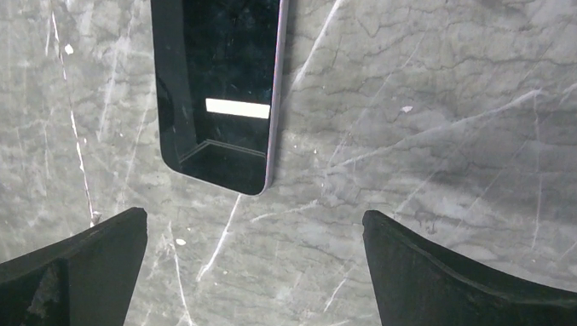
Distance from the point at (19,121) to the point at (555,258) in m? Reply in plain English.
Estimated: 0.344 metres.
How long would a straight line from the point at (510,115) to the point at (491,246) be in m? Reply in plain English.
About 0.061 metres, straight-line.
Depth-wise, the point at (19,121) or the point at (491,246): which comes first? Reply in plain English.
The point at (491,246) is in front.
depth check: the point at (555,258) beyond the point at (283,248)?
No
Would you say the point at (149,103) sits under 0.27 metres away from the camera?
Yes
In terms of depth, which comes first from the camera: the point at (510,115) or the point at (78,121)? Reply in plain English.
The closer one is the point at (510,115).
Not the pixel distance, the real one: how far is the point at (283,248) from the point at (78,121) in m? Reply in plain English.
The distance is about 0.162 metres.
